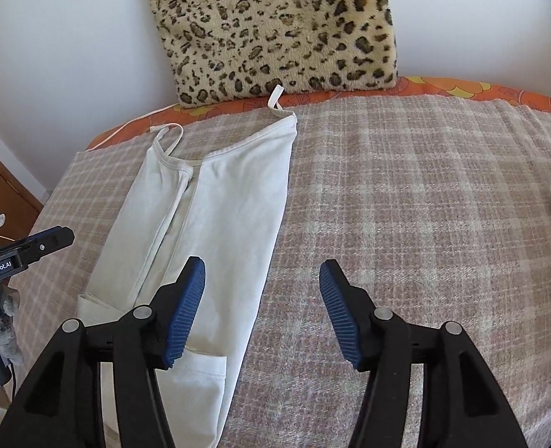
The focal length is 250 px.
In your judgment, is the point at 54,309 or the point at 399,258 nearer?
the point at 399,258

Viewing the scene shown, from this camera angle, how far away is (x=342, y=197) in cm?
23.2

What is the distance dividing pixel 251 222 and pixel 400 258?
13.9 centimetres

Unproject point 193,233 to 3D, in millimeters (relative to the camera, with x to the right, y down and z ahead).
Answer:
(-85, 11, 254)

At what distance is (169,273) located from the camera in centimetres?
24.2

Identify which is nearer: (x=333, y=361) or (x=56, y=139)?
(x=333, y=361)

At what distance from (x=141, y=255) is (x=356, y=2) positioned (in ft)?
1.39

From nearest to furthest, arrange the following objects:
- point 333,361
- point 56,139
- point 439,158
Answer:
point 333,361 → point 439,158 → point 56,139

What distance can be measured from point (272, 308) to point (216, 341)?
0.185ft

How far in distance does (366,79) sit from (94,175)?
1.676 feet

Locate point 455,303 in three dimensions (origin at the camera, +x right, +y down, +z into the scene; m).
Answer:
(0.147, 0.069, 0.162)

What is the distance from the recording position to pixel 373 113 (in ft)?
0.90

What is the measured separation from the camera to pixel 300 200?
242mm

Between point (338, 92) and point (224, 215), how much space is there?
0.785 feet

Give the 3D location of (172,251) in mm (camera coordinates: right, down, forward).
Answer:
(-113, 32, 262)

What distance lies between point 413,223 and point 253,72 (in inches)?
12.03

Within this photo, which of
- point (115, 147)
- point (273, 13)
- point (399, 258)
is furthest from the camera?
point (115, 147)

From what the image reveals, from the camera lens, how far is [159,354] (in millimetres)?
64

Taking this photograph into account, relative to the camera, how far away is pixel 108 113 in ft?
1.68

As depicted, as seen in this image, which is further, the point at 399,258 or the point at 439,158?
the point at 439,158

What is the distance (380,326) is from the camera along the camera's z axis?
7.5 centimetres

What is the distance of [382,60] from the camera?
0.27 m

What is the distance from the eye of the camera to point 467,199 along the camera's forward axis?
0.20 metres
